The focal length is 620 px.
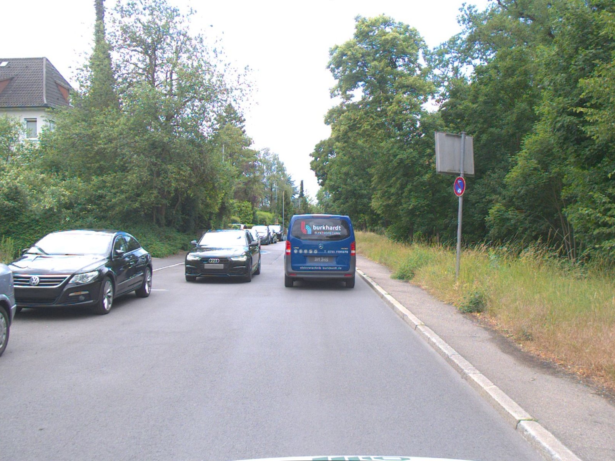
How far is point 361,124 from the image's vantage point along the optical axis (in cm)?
3819

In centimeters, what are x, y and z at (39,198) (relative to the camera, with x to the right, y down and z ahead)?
(-1265, -143, 2982)

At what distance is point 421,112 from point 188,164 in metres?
15.5

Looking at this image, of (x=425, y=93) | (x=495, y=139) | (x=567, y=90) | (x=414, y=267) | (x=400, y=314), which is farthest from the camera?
(x=425, y=93)

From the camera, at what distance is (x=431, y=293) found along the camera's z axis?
14560 millimetres

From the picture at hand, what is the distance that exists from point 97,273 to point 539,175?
2232cm

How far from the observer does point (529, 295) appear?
373 inches

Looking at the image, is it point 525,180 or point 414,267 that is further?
point 525,180

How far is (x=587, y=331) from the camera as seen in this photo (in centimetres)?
687

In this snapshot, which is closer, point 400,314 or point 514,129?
point 400,314

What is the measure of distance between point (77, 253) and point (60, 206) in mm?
17422

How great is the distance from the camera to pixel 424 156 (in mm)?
35720

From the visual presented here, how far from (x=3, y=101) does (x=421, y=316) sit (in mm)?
43039

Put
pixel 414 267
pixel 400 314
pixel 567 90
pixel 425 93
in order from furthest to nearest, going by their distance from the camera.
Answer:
pixel 425 93, pixel 567 90, pixel 414 267, pixel 400 314

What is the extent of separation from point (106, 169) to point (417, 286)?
20.2 m

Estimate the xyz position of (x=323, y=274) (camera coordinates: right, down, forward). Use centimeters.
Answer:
(39, 102, 1514)

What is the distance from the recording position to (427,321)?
32.4 feet

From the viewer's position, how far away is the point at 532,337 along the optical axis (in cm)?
822

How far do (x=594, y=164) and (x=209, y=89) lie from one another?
19686mm

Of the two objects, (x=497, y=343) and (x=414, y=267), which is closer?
(x=497, y=343)

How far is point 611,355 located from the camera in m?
6.24

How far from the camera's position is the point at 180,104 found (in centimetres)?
3021

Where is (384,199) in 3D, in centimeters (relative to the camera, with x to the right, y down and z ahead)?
(491, -190, 3940)
